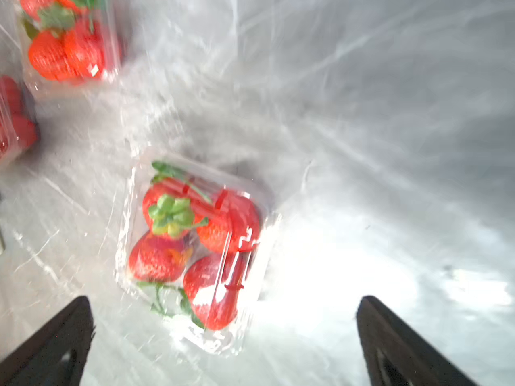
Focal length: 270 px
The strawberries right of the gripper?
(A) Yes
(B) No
B
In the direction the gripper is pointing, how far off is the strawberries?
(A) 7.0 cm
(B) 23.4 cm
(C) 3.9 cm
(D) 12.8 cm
A
